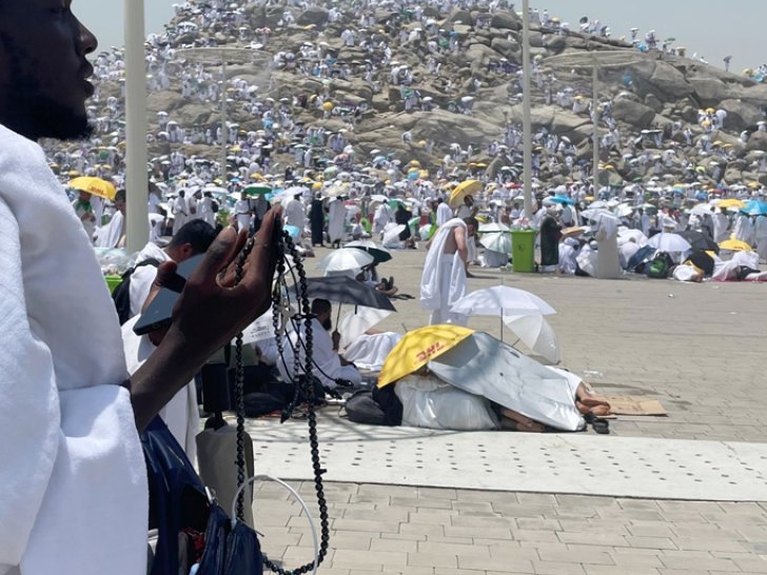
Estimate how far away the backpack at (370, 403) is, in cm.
719.9
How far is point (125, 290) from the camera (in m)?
5.04
